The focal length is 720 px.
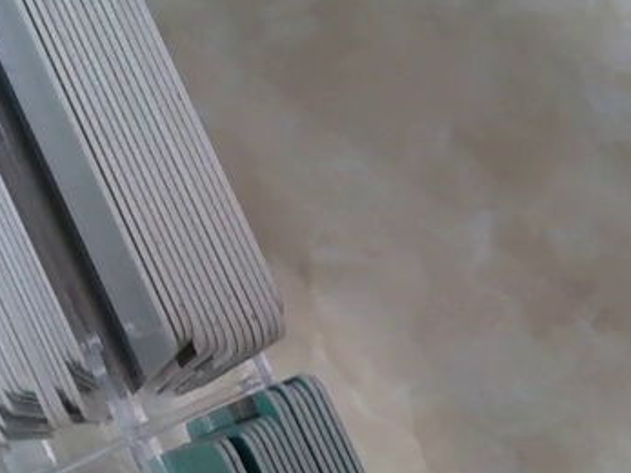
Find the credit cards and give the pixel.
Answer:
(88, 175)

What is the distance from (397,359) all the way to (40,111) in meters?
0.127

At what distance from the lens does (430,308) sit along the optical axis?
20.3 cm

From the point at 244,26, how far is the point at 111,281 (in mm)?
135

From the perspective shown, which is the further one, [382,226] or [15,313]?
[382,226]

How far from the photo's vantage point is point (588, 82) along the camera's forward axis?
0.216 meters

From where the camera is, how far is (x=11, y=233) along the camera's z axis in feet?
0.341

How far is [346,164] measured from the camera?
8.27 inches

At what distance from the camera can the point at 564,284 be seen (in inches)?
8.06

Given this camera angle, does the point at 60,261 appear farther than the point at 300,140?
No

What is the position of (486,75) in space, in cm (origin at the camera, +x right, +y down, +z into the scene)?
(5.1, -4.8, 21.5)

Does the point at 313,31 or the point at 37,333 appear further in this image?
the point at 313,31

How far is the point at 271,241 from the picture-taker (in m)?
0.206

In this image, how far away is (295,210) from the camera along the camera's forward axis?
20.8cm

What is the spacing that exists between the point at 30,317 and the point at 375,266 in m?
0.116

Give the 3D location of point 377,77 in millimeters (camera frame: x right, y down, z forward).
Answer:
(19, -46, 215)

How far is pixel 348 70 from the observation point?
0.215m

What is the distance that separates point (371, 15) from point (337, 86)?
24mm
